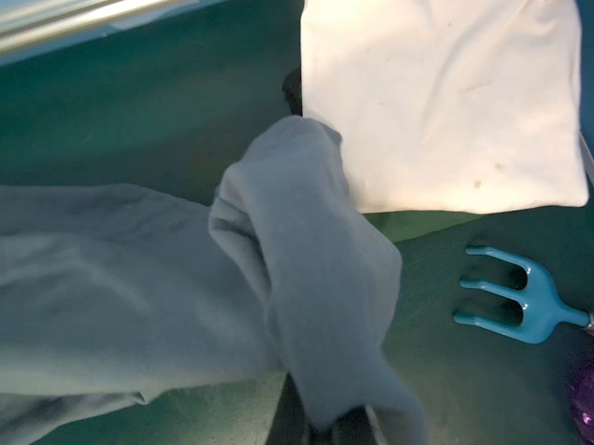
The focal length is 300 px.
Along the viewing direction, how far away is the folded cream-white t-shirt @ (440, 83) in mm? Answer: 249
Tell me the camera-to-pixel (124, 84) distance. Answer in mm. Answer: 380
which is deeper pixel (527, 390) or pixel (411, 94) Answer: pixel (527, 390)
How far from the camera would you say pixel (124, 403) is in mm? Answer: 313
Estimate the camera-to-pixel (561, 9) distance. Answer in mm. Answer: 236
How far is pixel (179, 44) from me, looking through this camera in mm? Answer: 379
